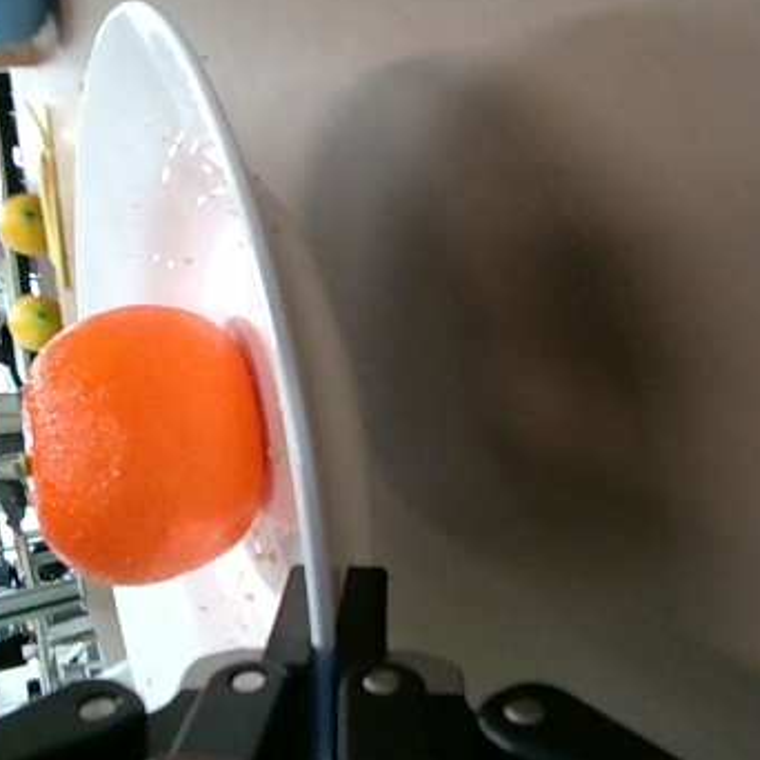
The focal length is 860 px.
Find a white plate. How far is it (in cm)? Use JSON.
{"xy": [174, 227], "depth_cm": 25.7}
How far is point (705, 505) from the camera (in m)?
0.148
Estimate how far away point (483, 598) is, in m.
0.219
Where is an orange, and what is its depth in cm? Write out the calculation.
Location: (138, 398)
Endpoints: (125, 308), (163, 579)
Size in pixels = √((163 - 125)² + (579 - 308)²) = 274 px
Real size ≈ 7.0 cm
Distance from the camera = focal length · real size / size in pixels = 860 · 7.0 / 274 = 22.0 cm
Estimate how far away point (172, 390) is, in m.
0.211
